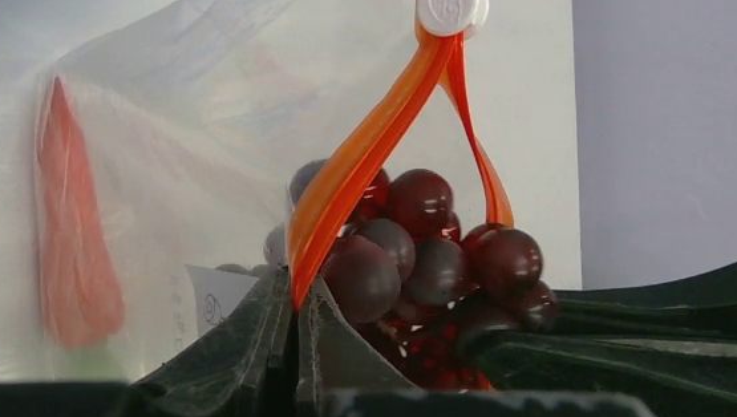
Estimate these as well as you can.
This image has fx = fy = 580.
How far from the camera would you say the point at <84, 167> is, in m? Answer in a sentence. Looking through the camera, the point at <84, 167> is about 0.322 meters away.
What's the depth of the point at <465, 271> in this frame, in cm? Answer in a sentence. The point at <465, 271> is at a depth of 19.2 centimeters.
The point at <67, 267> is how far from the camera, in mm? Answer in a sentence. The camera is separated from the point at <67, 267> by 313 millimeters.
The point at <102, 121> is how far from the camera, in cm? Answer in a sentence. In camera coordinates, the point at <102, 121> has a depth of 33.1 centimeters.
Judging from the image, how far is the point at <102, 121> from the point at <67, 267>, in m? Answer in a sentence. The Euclidean distance from the point at <102, 121> to the point at <67, 267> measures 0.088 meters.
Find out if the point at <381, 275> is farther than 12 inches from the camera no
